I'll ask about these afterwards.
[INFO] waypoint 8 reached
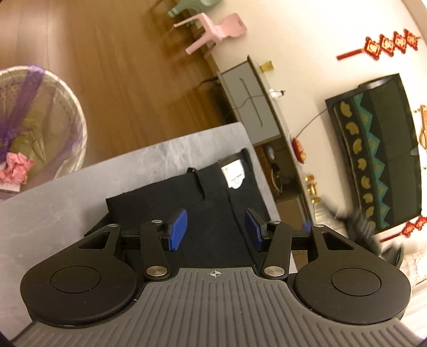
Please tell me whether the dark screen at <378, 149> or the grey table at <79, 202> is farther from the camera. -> The dark screen.
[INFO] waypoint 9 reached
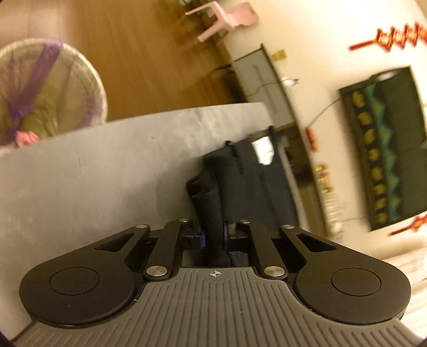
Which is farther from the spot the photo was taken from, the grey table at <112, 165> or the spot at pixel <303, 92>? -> The spot at pixel <303, 92>.
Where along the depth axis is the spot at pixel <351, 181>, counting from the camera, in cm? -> About 162 cm.
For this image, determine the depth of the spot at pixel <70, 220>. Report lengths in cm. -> About 10 cm.
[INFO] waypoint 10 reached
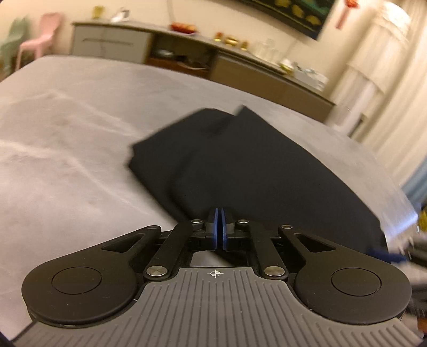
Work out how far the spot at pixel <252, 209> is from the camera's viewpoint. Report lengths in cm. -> About 16 cm.
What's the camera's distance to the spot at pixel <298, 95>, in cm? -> About 150 cm.
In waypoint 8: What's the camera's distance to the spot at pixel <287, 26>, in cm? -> About 146 cm.
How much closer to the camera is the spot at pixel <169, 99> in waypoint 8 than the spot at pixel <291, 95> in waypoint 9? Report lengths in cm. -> 52 cm.
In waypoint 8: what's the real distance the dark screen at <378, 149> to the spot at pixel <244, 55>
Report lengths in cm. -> About 153 cm.
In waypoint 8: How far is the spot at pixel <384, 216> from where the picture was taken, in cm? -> About 143 cm.
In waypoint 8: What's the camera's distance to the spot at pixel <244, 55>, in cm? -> About 172 cm.
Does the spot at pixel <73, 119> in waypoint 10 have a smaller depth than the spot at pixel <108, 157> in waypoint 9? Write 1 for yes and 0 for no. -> 0
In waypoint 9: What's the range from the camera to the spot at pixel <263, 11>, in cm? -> About 148 cm.
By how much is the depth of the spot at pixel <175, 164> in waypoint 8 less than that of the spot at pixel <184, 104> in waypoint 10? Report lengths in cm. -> 6 cm.
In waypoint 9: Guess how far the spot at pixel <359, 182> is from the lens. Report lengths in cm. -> About 158 cm.
